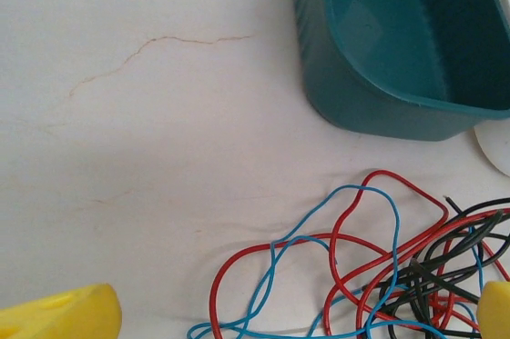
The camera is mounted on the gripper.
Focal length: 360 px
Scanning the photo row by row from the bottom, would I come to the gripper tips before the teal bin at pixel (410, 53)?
Yes.
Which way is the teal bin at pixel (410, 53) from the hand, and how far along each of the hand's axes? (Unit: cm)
To get to the teal bin: 10.2 cm to the right, 2.7 cm up and 26.3 cm forward.
